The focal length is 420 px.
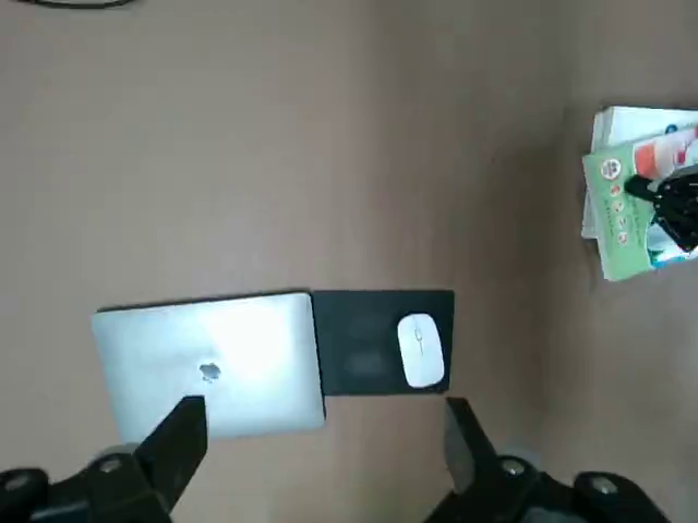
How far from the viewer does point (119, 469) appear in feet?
0.315

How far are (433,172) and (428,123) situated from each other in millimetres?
65

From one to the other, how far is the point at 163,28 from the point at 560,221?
1.915ft

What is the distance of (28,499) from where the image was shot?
9.0cm

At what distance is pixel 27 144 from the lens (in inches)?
21.14

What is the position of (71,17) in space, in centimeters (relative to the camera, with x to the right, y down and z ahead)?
(-34.1, -30.5, 51.2)

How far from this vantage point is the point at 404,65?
1.789 feet

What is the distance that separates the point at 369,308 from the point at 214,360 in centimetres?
23.1

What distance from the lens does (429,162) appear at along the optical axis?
0.571 m

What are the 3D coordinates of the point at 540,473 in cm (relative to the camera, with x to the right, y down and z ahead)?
(4.4, 4.7, 9.7)

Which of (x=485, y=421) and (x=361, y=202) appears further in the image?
(x=485, y=421)

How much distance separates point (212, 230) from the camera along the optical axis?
0.573 metres

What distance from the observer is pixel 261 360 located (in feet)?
1.978

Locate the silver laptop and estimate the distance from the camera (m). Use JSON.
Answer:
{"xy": [207, 365], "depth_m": 0.599}

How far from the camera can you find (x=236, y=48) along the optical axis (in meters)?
0.529

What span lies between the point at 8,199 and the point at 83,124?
143mm

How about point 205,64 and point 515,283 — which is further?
point 515,283
